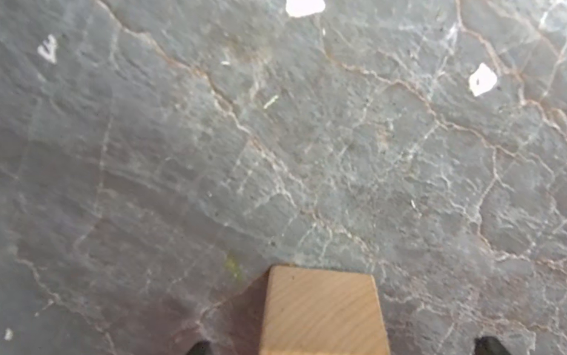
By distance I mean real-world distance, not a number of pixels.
**Question:** What's the straight distance from pixel x=174, y=241 over to pixel x=314, y=229?
**Answer:** 3.8 cm

**Question:** the depth at pixel x=314, y=229?
**Answer:** 11.6 cm

**Question:** Camera-to-pixel x=481, y=90 range?
**Answer:** 9.6 cm

**Question:** How far away does pixel x=452, y=277 sit from the point where this was shot?
**Answer:** 11.9 cm

**Question:** Compared with pixel x=19, y=68, is pixel x=412, y=324 farther from the camera? Answer yes or no.
**Answer:** yes

**Question:** Is the camera more than 7 cm away from pixel x=174, y=241? Answer yes or no.
**Answer:** yes

**Question:** For this image, determine the depth of pixel x=305, y=227.
**Answer:** 11.6 cm

